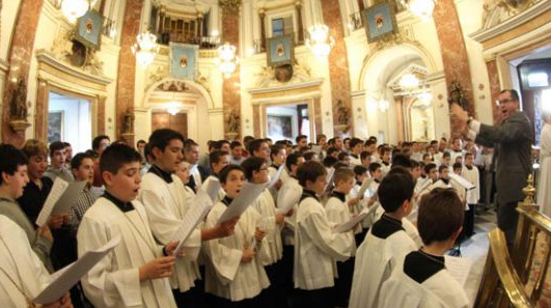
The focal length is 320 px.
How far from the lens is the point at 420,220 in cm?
158

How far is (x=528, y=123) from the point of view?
3.03 m

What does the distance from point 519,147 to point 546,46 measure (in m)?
6.74

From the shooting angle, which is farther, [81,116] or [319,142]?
[81,116]

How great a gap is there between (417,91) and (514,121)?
1325 cm

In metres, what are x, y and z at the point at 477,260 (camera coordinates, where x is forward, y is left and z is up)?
(4.41, -2.71, -1.44)

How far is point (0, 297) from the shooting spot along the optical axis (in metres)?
1.02

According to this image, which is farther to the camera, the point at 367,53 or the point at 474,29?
the point at 367,53

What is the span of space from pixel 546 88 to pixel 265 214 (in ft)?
38.8

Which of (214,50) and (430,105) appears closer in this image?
(214,50)

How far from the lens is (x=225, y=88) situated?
44.7 feet

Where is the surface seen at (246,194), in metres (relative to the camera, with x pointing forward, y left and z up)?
(1.78, 0.17, -0.23)

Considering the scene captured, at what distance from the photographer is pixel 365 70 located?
12132 millimetres

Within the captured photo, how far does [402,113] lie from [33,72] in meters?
14.7

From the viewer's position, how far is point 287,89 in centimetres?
1326

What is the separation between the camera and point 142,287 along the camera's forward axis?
63.0 inches

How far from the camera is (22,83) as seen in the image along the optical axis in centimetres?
777

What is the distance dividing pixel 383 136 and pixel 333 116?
2.05m

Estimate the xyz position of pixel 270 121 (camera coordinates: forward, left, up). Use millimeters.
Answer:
(19655, 363, 1941)

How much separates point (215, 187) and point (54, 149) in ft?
11.5

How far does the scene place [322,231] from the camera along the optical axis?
2591 millimetres

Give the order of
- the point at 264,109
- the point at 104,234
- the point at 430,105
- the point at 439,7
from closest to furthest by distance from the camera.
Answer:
the point at 104,234
the point at 439,7
the point at 264,109
the point at 430,105

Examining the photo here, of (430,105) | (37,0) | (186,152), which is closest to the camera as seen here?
(186,152)
